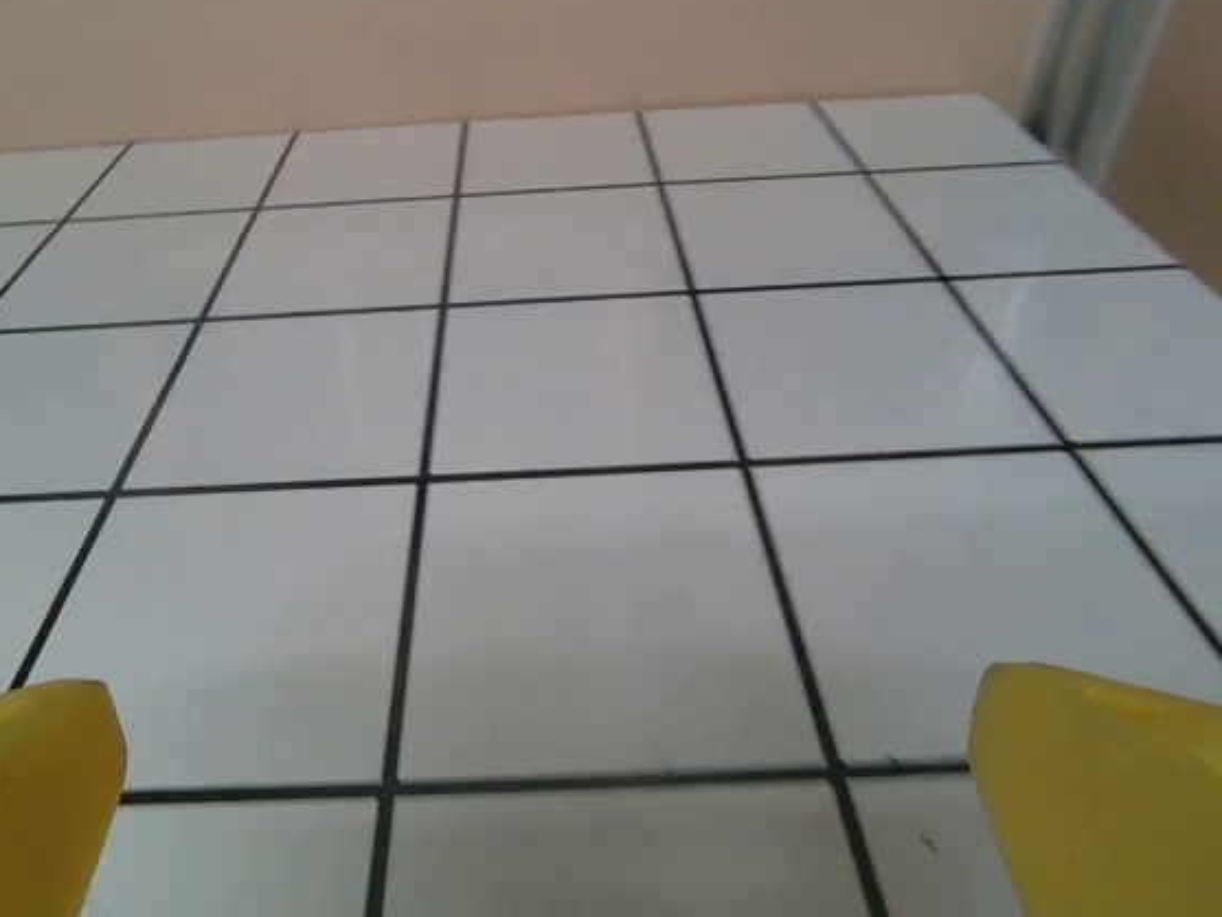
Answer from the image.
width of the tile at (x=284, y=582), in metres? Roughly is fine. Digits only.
0.09

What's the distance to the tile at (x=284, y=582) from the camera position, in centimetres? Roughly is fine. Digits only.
24

